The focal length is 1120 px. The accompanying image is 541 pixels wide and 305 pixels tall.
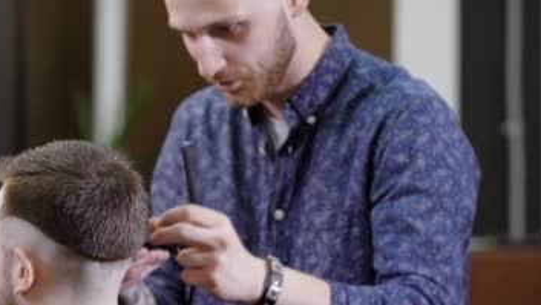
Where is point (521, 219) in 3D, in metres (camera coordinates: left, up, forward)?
(-1.21, -0.33, 5.46)

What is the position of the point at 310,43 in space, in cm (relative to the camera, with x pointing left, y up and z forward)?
(-7, 18, 190)

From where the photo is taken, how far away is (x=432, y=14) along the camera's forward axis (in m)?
5.47

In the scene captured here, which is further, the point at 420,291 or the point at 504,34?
the point at 504,34

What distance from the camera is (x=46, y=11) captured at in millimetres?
5278

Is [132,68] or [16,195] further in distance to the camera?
[132,68]

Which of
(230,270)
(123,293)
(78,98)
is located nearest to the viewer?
(230,270)

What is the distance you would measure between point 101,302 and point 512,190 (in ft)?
13.3

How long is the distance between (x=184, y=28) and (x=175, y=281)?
1.49 ft

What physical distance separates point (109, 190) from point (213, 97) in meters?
0.48

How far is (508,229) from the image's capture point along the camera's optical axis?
5463 mm

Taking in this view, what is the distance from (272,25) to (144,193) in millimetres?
364

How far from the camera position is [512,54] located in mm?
5441

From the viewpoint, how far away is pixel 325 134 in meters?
1.85

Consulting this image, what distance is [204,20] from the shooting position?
1.76 m

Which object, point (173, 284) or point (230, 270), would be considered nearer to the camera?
point (230, 270)

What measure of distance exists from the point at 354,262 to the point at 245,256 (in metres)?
0.35

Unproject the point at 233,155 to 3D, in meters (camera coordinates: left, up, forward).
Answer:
(0.06, -0.01, 1.95)

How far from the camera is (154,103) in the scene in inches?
221

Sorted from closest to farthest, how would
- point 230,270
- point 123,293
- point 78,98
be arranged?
point 230,270 → point 123,293 → point 78,98

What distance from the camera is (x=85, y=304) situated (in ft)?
5.33

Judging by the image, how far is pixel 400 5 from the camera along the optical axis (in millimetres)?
5529

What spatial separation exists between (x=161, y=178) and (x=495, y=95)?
145 inches
